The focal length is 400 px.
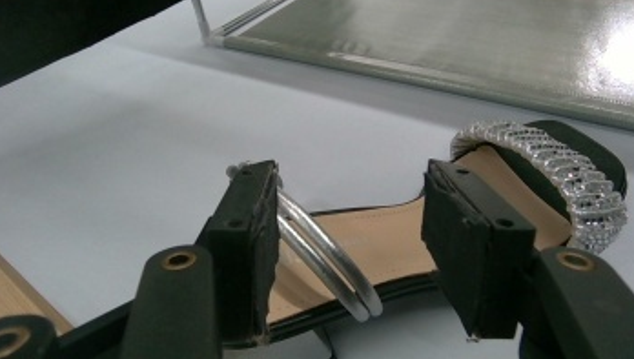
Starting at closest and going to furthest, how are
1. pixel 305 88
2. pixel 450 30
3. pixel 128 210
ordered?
1. pixel 128 210
2. pixel 305 88
3. pixel 450 30

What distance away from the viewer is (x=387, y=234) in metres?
0.181

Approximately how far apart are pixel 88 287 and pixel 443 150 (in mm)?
240

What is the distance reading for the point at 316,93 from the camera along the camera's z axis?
347 millimetres

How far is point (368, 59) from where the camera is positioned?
0.372m

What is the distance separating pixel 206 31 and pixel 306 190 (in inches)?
10.83

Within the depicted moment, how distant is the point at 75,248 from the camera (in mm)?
255

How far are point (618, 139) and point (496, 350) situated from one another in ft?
0.583

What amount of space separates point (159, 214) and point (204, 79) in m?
0.175

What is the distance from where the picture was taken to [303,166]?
0.920 ft

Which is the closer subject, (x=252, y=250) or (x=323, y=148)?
(x=252, y=250)

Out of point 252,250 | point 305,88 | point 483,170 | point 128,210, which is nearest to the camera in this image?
point 252,250

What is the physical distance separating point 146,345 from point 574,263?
0.226 feet

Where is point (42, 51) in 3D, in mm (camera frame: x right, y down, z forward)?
(-774, -360, 1102)

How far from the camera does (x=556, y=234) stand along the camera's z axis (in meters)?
0.194

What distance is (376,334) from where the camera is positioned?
0.623 feet

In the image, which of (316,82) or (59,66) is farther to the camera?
(59,66)

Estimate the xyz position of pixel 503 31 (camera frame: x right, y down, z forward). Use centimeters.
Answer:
(18.2, -14.4, 37.9)

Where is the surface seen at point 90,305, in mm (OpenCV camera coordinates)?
(-127, 70, 223)

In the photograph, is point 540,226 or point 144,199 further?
point 144,199

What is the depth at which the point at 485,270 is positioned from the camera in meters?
0.073

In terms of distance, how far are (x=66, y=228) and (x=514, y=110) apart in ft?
1.084

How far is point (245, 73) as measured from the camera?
0.389m
